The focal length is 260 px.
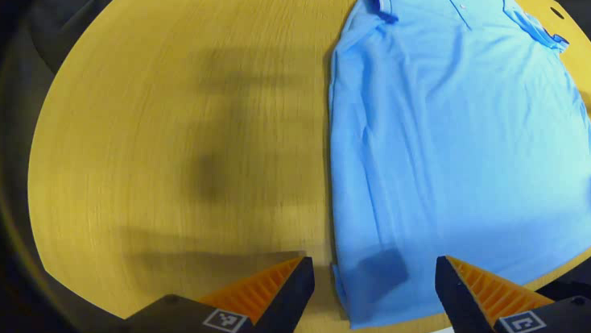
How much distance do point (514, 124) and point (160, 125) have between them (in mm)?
320

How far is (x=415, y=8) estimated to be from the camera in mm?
229

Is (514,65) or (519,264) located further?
(514,65)

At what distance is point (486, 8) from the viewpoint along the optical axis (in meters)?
0.243

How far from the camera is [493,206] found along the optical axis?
0.522 ft

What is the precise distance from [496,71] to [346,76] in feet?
0.597

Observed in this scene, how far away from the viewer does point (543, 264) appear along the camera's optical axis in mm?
138

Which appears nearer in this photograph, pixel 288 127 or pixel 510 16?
pixel 288 127

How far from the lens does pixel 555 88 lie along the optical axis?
19.6cm

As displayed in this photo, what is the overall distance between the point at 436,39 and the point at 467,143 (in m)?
0.140

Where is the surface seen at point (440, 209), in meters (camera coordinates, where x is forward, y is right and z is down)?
(0.161, 0.102, 0.037)

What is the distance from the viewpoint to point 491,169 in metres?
0.168

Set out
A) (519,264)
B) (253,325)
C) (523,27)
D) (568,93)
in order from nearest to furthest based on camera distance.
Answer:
1. (253,325)
2. (519,264)
3. (568,93)
4. (523,27)

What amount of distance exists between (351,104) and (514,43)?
0.289 meters

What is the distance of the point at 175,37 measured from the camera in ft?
0.684

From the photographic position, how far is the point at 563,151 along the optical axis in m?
0.169

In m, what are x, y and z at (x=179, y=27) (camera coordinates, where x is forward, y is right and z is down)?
(0.213, -0.136, -0.151)

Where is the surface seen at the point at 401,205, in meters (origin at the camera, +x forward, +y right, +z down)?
(0.163, 0.070, 0.031)

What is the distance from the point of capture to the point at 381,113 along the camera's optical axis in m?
0.181

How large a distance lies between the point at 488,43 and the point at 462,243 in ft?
0.901

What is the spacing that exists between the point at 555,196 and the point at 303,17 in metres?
0.331

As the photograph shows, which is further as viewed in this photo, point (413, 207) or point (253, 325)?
point (413, 207)

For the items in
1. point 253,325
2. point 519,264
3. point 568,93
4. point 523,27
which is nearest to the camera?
point 253,325
